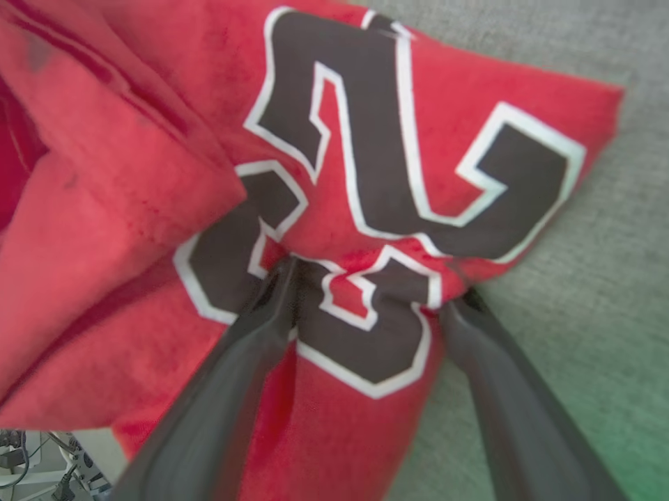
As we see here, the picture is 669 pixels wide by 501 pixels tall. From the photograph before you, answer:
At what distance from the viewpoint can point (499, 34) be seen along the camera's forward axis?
0.070 metres

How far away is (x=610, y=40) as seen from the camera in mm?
57

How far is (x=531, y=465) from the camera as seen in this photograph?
53 millimetres

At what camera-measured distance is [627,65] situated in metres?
0.056

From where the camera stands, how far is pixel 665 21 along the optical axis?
5.1cm

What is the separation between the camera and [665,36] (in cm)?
5.1

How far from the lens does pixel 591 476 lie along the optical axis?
4.9 centimetres

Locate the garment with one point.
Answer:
(371,140)
